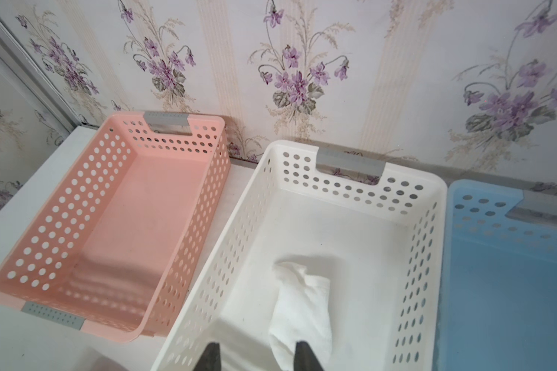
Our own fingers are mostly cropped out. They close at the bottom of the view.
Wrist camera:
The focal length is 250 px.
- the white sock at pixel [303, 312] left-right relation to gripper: Right
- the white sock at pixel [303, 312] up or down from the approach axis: Down
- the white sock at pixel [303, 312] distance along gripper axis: 5.2 in
